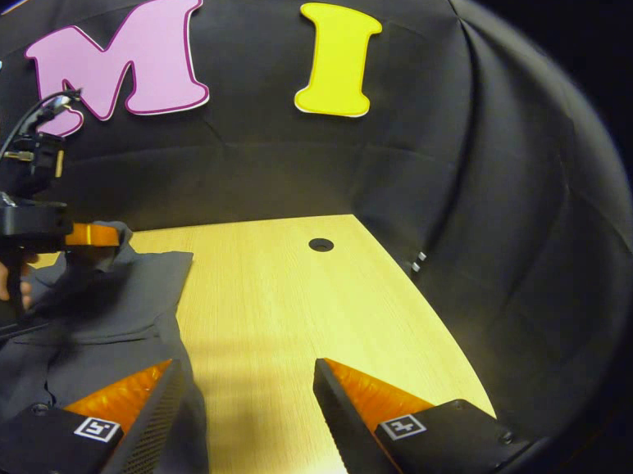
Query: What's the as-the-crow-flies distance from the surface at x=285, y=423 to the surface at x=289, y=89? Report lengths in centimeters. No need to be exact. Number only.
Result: 58
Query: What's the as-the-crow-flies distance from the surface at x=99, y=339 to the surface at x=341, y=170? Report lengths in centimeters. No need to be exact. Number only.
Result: 61
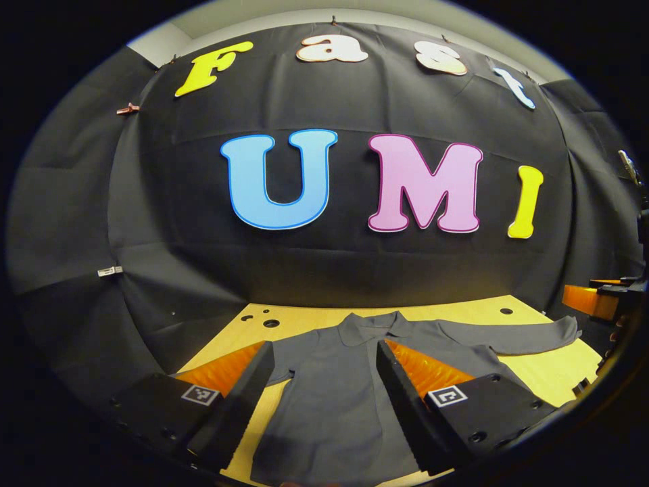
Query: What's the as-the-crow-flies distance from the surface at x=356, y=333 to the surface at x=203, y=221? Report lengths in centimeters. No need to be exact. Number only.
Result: 62
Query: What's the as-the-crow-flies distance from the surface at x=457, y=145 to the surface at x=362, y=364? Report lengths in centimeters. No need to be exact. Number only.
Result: 71
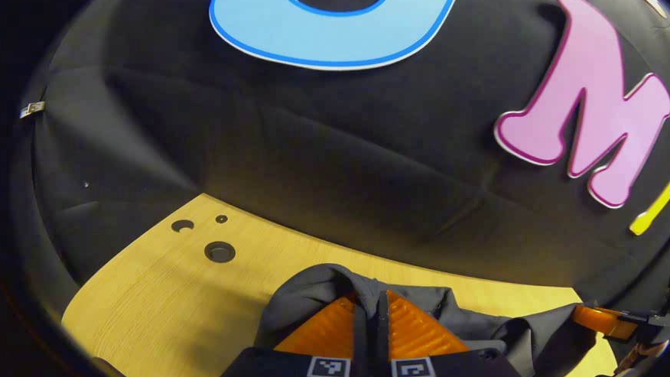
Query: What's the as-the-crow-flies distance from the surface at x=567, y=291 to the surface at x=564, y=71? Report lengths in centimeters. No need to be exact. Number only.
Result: 71
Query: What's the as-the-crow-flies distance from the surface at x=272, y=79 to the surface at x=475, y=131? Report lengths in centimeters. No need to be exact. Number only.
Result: 25
